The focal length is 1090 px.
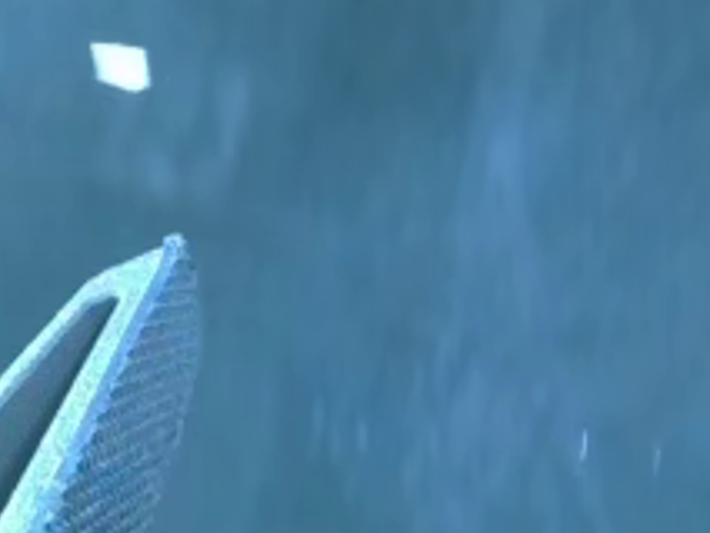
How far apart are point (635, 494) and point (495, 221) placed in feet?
0.34

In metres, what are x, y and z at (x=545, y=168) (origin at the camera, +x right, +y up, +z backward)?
(0.065, 0.033, -0.366)

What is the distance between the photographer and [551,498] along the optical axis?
34.4cm

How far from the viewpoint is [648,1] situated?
367 millimetres

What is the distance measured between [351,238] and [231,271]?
0.147 ft

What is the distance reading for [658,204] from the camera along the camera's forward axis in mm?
352

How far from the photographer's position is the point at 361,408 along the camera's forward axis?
14.53 inches

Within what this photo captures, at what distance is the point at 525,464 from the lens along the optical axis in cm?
34.9

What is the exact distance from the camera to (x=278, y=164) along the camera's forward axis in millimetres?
395

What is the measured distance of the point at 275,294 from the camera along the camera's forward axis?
0.39 metres

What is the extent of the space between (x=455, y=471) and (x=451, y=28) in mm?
154

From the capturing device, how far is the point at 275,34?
406 mm

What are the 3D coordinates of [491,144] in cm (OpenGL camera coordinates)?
(4.8, 4.2, -37.3)

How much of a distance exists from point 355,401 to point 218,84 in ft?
0.42

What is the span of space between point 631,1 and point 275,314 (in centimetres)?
16.4

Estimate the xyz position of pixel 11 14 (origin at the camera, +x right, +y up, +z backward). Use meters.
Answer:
(-0.128, 0.095, -0.440)

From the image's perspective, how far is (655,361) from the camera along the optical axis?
0.34 meters

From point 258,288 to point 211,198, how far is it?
0.04 metres
